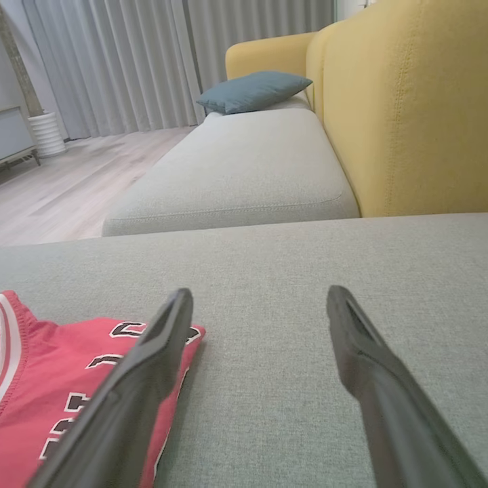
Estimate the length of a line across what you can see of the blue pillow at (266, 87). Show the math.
True size ≈ 54.1 cm
Edges: (204, 106), (304, 77)
Size in pixels = √((304 - 204)² + (106 - 77)²) = 104 px
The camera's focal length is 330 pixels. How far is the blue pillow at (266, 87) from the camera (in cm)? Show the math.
Depth = focal length × true size / size in pixels = 330 × 54.1 / 104 = 171.7 cm
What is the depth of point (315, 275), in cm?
35.6
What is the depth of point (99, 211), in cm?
172.0
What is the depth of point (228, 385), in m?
0.257
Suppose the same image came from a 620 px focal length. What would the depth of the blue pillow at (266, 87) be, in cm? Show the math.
Depth = focal length × true size / size in pixels = 620 × 54.1 / 104 = 322.5 cm
